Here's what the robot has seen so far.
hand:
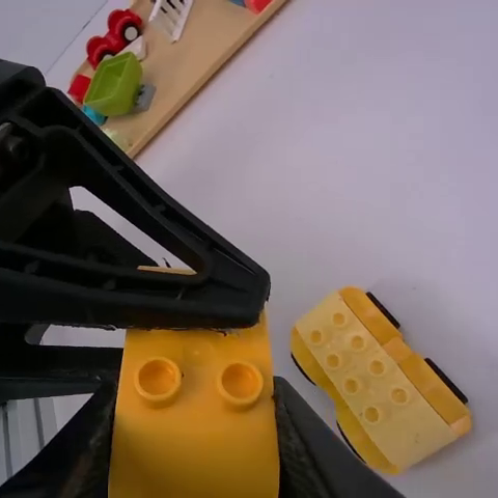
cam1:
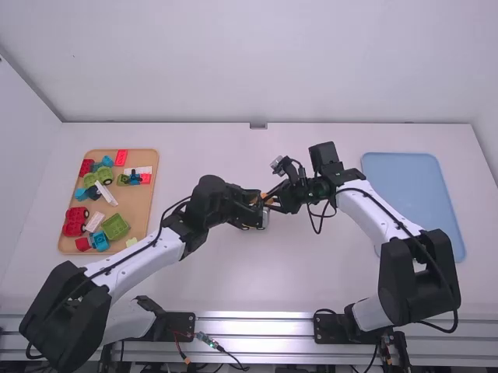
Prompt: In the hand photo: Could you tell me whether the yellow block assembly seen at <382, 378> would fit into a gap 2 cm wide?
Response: No.

